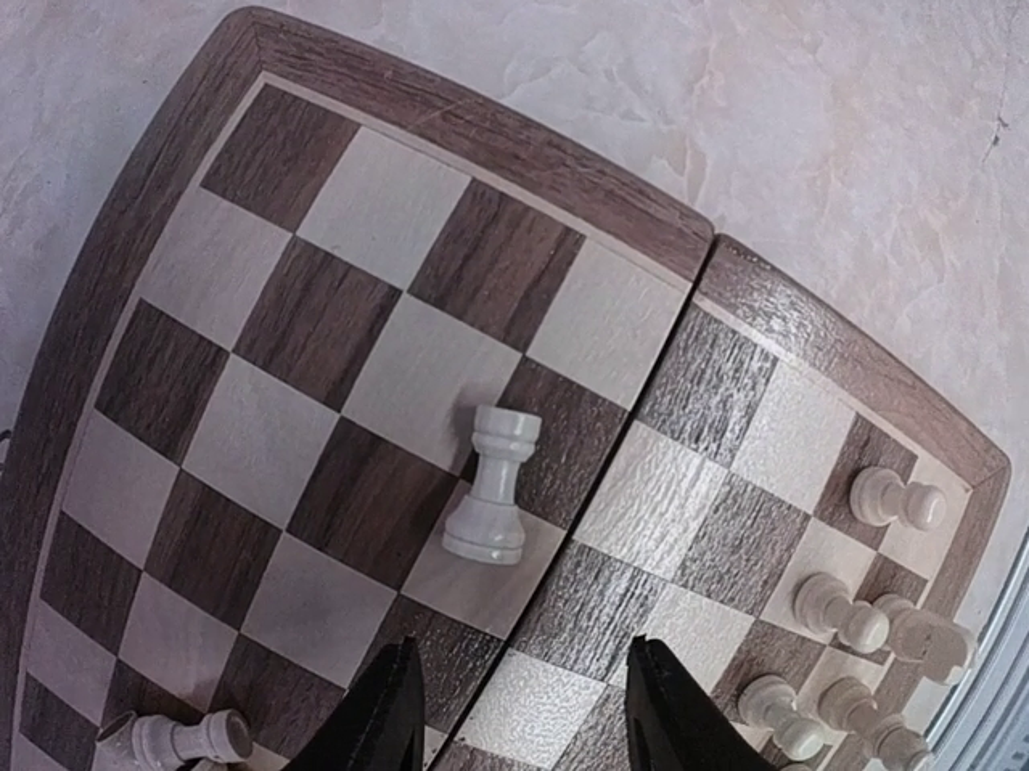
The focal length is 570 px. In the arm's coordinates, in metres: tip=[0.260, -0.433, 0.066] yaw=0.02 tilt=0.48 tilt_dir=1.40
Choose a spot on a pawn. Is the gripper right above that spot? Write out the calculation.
Pawn: pixel (880, 497)
Where the gripper would land: (509, 608)
Offset right in the image ≈ 0.096 m
Offset up in the image ≈ 0.021 m
Image right, in the arm's axes = (cos(yaw), sin(yaw)) = (cos(0.02), sin(0.02)) = (1.000, 0.020)
Image up, in the arm's axes = (-sin(yaw), cos(yaw)) = (-0.020, 1.000)
Move = offset right × image right + offset up × image up = 0.096 × (1.000, 0.020) + 0.021 × (-0.020, 1.000) = (0.096, 0.023) m
Target = tip + move = (0.260, -0.433) + (0.096, 0.023) = (0.356, -0.410) m
Distance to move = √(0.096² + 0.023²) = 0.099 m
Lined up (within 0.02 m)? 0.099 ≥ 0.02, so no
